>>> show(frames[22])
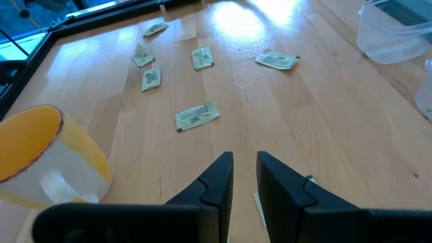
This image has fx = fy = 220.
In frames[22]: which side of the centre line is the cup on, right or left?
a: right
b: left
b
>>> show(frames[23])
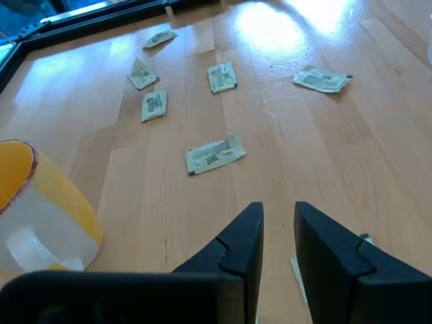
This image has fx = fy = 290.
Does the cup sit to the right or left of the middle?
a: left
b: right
a
